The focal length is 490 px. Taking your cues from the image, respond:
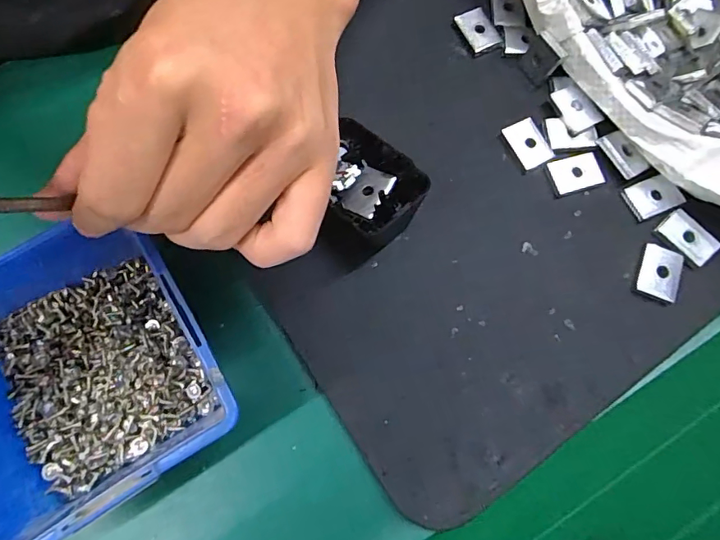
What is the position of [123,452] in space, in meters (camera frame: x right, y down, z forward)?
(-0.112, 0.085, 0.238)

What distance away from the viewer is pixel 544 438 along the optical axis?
25.2 cm

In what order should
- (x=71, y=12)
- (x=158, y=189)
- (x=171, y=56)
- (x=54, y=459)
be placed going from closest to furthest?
1. (x=171, y=56)
2. (x=158, y=189)
3. (x=54, y=459)
4. (x=71, y=12)

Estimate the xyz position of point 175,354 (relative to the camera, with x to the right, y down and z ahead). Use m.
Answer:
(-0.091, 0.041, 0.244)

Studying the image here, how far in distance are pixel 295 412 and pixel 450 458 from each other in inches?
3.06

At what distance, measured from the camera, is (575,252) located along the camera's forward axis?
0.274 m

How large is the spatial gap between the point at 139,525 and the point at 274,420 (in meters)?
0.077

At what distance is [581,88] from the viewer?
27.9cm

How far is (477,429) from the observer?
25.3 centimetres

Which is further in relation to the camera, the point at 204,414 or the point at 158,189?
the point at 204,414

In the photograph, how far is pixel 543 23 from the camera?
271 mm

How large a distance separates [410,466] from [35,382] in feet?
0.607

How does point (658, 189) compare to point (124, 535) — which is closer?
point (124, 535)

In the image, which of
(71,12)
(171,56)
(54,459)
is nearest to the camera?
(171,56)

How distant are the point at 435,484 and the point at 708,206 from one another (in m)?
0.205

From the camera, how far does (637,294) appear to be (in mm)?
272

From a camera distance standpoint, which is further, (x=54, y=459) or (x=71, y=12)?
(x=71, y=12)

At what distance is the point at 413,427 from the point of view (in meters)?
0.253

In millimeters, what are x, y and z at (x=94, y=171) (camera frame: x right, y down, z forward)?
(-77, -29, 137)

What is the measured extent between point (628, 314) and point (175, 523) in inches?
9.79

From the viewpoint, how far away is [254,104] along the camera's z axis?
132 millimetres

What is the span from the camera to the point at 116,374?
0.240 m

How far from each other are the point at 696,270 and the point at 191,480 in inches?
11.03
